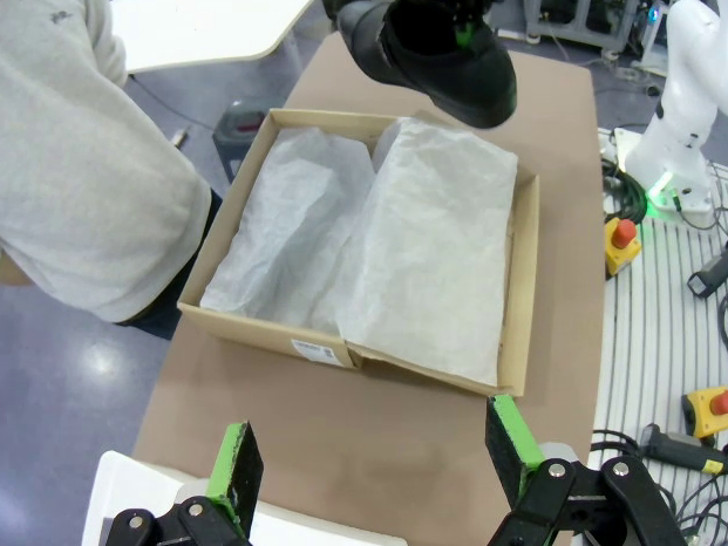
1. Tell me how far into the scene the surface at column 319, row 189 sits, measured from the camera. [mm] Answer in JSON.
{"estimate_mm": 561}
2. Tell me how far into the scene the surface at column 237, row 227 sits, measured from the camera. [mm] Answer in JSON.
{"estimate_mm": 577}
3. Tell me how far into the scene the surface at column 634, row 118 sits, measured from the camera. [mm] Answer in JSON.
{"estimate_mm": 1811}
4. Tell me how far into the scene the surface at column 31, row 484 sits, measured from the camera. [mm] Answer in JSON.
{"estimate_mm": 1371}
5. Tell me how far into the scene the surface at column 54, row 61 sits, measured from the camera. [mm] Answer in JSON.
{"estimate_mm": 384}
6. Tell me how far into the scene the surface at column 372, row 260 sits, measured from the camera. [mm] Answer in JSON.
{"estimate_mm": 487}
7. Say how far the surface at column 237, row 227 is from the surface at column 54, row 61. [mm] Answer in JSON.
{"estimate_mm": 353}
